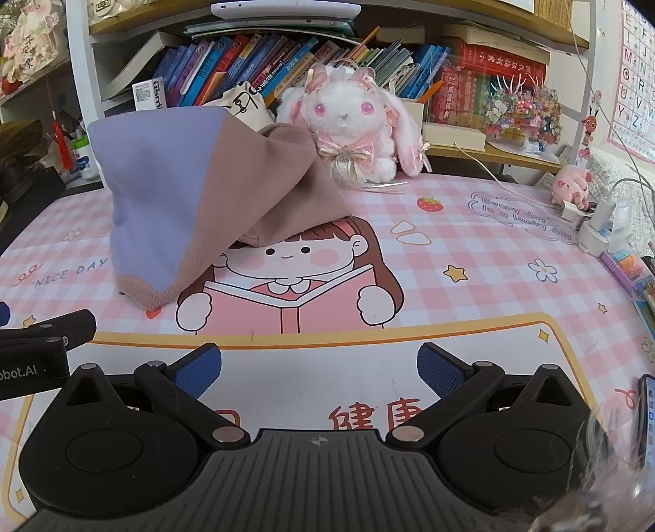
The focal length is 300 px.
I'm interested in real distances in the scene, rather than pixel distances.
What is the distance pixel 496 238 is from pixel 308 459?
38.2cm

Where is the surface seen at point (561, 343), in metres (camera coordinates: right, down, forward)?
(0.236, 0.068, 0.219)

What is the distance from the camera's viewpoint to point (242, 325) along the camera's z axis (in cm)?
25.3

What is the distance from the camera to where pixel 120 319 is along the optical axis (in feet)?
0.838

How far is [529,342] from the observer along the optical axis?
0.225m

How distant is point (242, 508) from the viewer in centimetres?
3.6

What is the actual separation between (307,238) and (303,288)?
7.8cm

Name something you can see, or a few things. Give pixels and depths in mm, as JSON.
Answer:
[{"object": "plush rabbit", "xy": [348, 123], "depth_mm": 376}, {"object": "bookshelf", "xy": [287, 61], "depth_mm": 439}, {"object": "printed cartoon girl", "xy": [295, 262], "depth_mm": 313}]

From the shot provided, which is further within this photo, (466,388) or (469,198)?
(469,198)

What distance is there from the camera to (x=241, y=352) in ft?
0.762

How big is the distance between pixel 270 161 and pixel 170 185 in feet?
0.416

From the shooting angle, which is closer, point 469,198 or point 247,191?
point 247,191

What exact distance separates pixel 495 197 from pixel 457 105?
7.68 inches

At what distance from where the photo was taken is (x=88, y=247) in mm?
348

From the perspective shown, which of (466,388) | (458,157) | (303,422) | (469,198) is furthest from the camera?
(458,157)

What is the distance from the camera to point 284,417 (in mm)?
192

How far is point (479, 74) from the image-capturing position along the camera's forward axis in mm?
423

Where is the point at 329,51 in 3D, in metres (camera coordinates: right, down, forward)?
(0.023, -0.394, 0.442)
